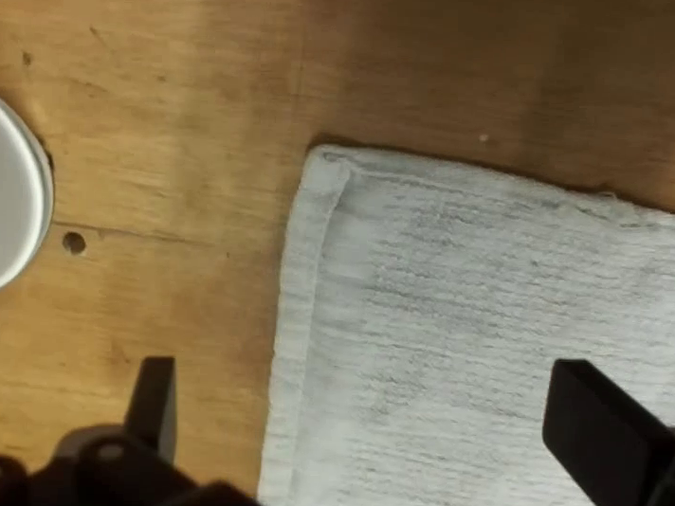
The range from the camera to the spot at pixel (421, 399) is twenty-nine centimetres.
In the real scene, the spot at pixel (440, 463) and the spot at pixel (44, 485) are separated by twenty-two centimetres, point to point.
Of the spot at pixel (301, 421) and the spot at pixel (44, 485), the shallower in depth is the spot at pixel (44, 485).
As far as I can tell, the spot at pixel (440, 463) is thirty centimetres from the camera.
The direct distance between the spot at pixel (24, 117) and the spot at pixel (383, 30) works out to thirteen centimetres.
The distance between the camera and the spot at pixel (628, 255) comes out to twenty-six centimetres.
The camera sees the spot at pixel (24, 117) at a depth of twenty-five centimetres.
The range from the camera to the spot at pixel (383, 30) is twenty-four centimetres.
